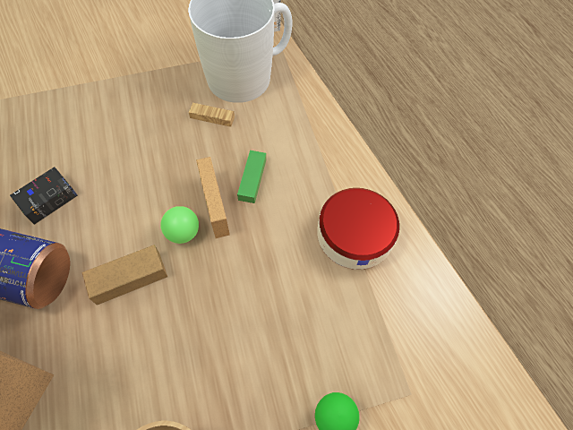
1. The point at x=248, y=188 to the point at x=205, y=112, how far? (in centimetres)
12.2
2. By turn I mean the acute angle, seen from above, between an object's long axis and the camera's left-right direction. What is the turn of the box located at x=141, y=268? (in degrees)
24
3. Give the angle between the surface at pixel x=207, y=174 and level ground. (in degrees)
0
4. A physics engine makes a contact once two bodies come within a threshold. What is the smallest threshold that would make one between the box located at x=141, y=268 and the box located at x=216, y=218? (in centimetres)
6.1
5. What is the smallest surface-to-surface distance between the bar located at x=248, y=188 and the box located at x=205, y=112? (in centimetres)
5.0
